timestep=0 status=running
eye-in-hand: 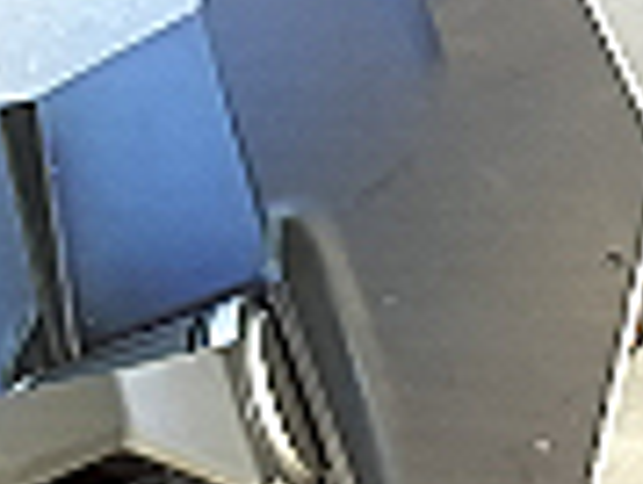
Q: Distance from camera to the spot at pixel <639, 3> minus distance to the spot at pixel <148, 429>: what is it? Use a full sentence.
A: The spot at pixel <639, 3> is farther from the camera than the spot at pixel <148, 429> by 37.8 cm.
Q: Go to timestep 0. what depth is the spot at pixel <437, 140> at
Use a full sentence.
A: The distance from the camera to the spot at pixel <437, 140> comes out to 38.9 cm.
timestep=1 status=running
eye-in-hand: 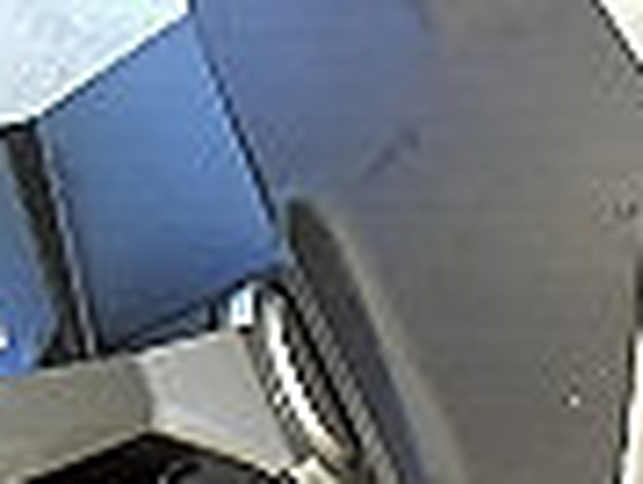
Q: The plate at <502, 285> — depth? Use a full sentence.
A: The distance from the camera to the plate at <502, 285> is 36.2 cm.
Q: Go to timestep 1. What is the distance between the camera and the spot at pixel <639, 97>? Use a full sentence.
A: Looking through the camera, the spot at pixel <639, 97> is about 36.5 cm away.
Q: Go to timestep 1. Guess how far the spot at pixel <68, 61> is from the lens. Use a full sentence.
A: The z-distance from the camera to the spot at pixel <68, 61> is 84.8 cm.
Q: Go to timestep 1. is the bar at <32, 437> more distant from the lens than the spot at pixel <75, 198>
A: No.
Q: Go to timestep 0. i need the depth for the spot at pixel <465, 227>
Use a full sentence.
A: By my estimate, the spot at pixel <465, 227> is 37.7 cm from the camera.
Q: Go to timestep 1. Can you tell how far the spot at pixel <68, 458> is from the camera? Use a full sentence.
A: Looking through the camera, the spot at pixel <68, 458> is about 21.2 cm away.
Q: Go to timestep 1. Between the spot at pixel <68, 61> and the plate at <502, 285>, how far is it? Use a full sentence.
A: The spot at pixel <68, 61> lies at a distance from the plate at <502, 285> of about 69.8 cm.
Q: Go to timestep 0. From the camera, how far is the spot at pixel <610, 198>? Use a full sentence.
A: The spot at pixel <610, 198> lies at roughly 37.9 cm from the camera.
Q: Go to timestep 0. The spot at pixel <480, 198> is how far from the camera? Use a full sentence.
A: The picture puts the spot at pixel <480, 198> at a depth of 38.0 cm.
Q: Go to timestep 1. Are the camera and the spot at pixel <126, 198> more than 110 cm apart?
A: No.
